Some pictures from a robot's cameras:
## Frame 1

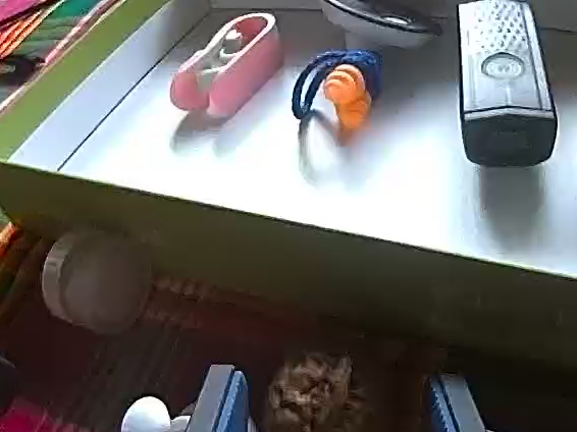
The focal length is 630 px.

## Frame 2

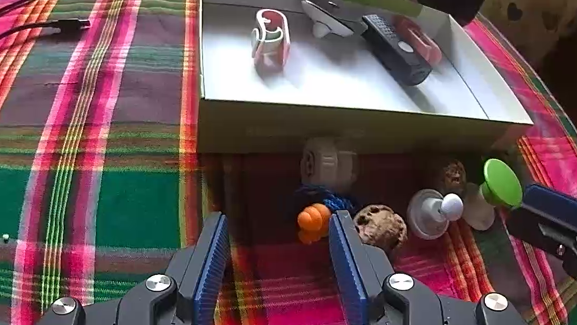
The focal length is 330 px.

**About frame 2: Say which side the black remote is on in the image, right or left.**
right

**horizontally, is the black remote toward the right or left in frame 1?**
right

